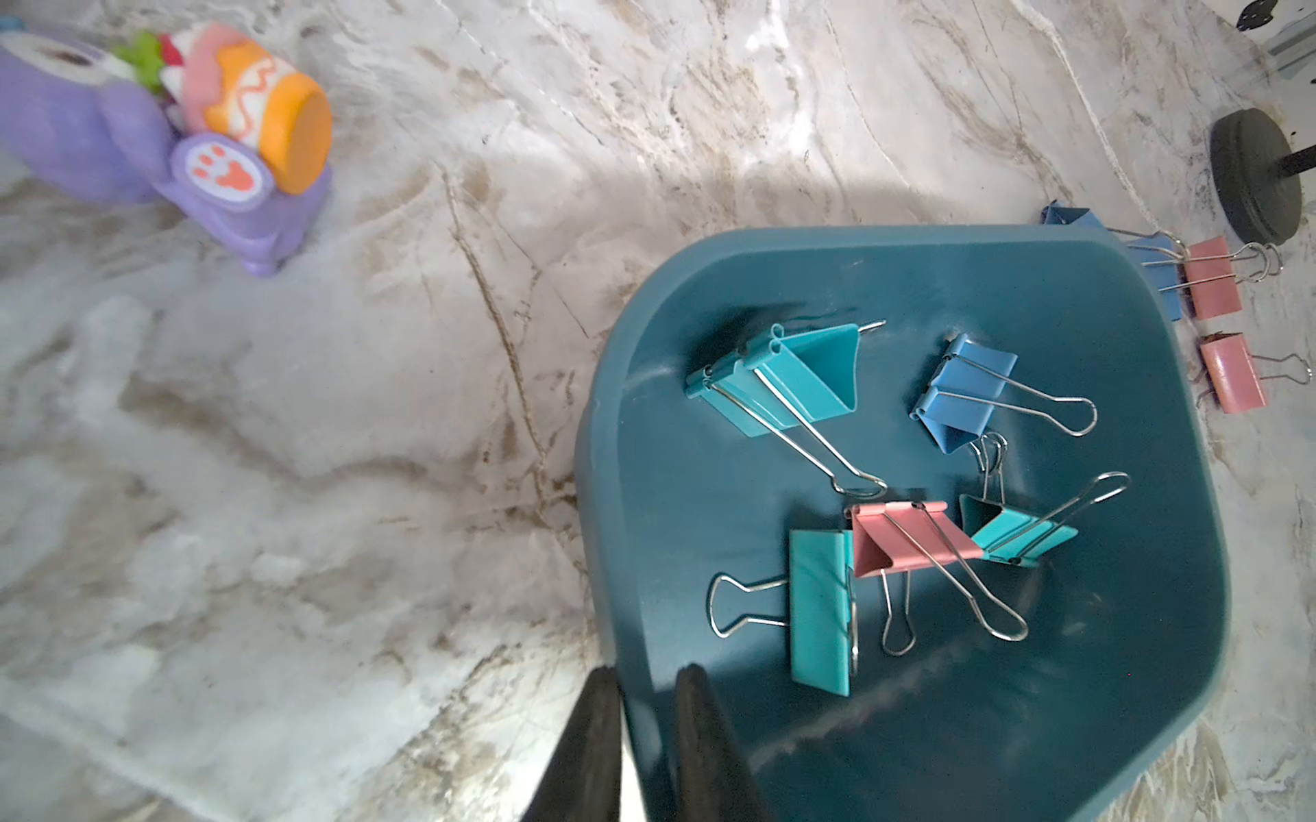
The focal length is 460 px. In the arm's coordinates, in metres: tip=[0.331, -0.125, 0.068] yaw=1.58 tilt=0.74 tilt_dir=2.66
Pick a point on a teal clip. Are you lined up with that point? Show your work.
Teal clip: at (824, 614)
Going straight down, the gripper lands at: (581, 623)
Offset right in the picture ≈ 0.080 m
Offset up in the picture ≈ 0.000 m
Picture right, in the arm's axes = (cos(yaw), sin(yaw)) = (cos(1.58), sin(1.58)) = (-0.009, 1.000)
Picture up, in the arm's axes = (-sin(yaw), cos(yaw)) = (-1.000, -0.009)
Move = offset right * picture right + offset up * picture up = 0.080 * (-0.009, 1.000) + 0.000 * (-1.000, -0.009) = (-0.001, 0.080) m
Target = tip + move = (0.331, -0.125) + (-0.001, 0.080) = (0.330, -0.045) m
Length of the move = sqrt((-0.001)^2 + 0.080^2) = 0.080 m
Lined up (within 0.02 m)? 0.080 >= 0.02, so no
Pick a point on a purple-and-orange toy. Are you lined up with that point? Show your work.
Purple-and-orange toy: at (226, 149)
Going straight down, the gripper lands at: (581, 623)
Offset right in the picture ≈ -0.087 m
Offset up in the picture ≈ 0.103 m
Picture right, in the arm's axes = (cos(yaw), sin(yaw)) = (cos(1.58), sin(1.58)) = (-0.009, 1.000)
Picture up, in the arm's axes = (-sin(yaw), cos(yaw)) = (-1.000, -0.009)
Move = offset right * picture right + offset up * picture up = -0.087 * (-0.009, 1.000) + 0.103 * (-1.000, -0.009) = (-0.102, -0.088) m
Target = tip + move = (0.331, -0.125) + (-0.102, -0.088) = (0.229, -0.213) m
Length of the move = sqrt((-0.102)^2 + (-0.088)^2) = 0.135 m
Lined up (within 0.02 m)? 0.135 >= 0.02, so no
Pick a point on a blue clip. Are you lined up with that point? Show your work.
Blue clip: at (957, 403)
Going straight down, the gripper lands at: (581, 623)
Offset right in the picture ≈ 0.156 m
Offset up in the picture ≈ 0.075 m
Picture right, in the arm's axes = (cos(yaw), sin(yaw)) = (cos(1.58), sin(1.58)) = (-0.009, 1.000)
Picture up, in the arm's axes = (-sin(yaw), cos(yaw)) = (-1.000, -0.009)
Move = offset right * picture right + offset up * picture up = 0.156 * (-0.009, 1.000) + 0.075 * (-1.000, -0.009) = (-0.076, 0.155) m
Target = tip + move = (0.331, -0.125) + (-0.076, 0.155) = (0.255, 0.030) m
Length of the move = sqrt((-0.076)^2 + 0.155^2) = 0.173 m
Lined up (within 0.02 m)? 0.173 >= 0.02, so no
